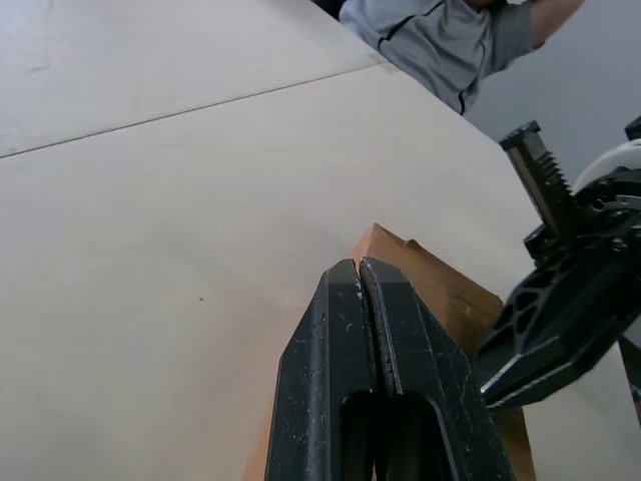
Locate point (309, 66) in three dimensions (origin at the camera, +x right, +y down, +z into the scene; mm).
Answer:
(-11, -179, 409)

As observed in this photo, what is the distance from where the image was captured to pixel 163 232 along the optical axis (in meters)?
0.18

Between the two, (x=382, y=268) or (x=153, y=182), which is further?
(x=153, y=182)

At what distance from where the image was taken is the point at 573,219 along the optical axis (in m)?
0.15

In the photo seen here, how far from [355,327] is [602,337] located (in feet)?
0.32

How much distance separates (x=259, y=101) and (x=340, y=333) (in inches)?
10.77

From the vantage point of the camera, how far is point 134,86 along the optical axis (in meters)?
0.24

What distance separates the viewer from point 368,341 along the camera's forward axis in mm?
66

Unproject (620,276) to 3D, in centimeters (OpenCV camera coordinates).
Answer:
(9.6, 1.2, 12.5)

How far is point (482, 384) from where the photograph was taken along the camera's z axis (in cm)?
11.5

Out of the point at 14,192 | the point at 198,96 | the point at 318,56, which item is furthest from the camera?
the point at 318,56

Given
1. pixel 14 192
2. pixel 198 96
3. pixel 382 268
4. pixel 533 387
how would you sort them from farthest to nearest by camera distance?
pixel 198 96 → pixel 14 192 → pixel 533 387 → pixel 382 268

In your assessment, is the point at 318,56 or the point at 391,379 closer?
the point at 391,379

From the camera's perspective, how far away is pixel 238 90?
0.988 feet

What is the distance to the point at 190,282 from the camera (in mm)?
172

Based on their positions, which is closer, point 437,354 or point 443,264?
point 437,354

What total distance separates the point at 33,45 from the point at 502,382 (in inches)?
11.13

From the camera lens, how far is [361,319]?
0.07m

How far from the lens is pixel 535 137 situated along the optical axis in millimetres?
146

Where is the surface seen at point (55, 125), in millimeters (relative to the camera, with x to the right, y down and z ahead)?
(-129, -55, 190)

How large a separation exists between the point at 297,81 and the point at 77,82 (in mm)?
198

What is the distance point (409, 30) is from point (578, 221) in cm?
80.9
